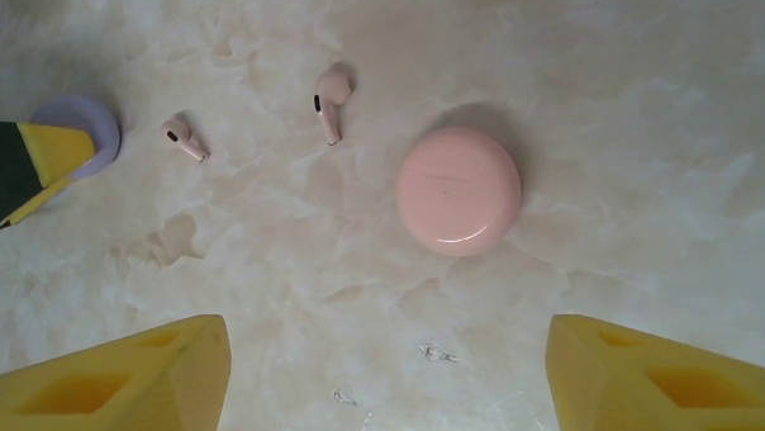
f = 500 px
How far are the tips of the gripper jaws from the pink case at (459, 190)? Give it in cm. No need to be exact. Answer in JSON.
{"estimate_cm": 10}
